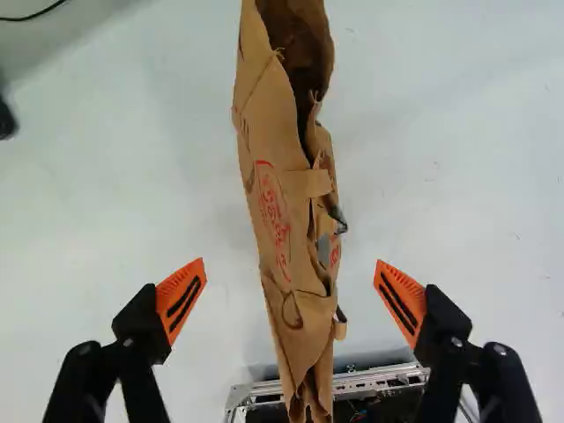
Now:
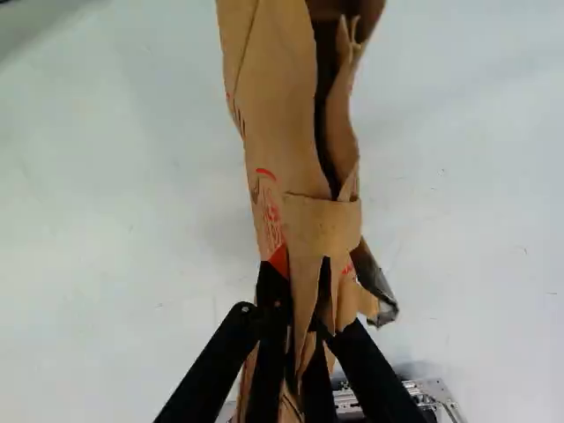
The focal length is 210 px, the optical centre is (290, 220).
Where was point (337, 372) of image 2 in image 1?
[341, 357]
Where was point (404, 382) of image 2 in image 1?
[406, 365]
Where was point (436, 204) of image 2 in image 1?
[429, 195]
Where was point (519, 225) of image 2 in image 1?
[508, 213]
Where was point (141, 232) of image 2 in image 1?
[157, 226]
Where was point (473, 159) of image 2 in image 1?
[462, 153]
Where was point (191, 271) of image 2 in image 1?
[203, 263]
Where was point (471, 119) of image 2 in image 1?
[459, 115]
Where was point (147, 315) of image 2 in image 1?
hidden
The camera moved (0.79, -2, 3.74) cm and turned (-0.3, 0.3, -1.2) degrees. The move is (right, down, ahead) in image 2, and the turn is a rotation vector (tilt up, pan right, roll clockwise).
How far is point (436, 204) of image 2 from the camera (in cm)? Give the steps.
Same point in image 1: (429, 195)
Lens distortion: small
Without the rotation = (429, 195) rotated by (0.3, -0.3, 1.2) degrees = (428, 197)
Parallax in x = 428 − 436 = -8 px, too small to triangulate
Depth by eye ≈ 44.7 cm
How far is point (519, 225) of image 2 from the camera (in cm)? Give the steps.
Same point in image 1: (508, 213)
Lens distortion: too large to triangulate
Depth by eye ≈ 45.6 cm
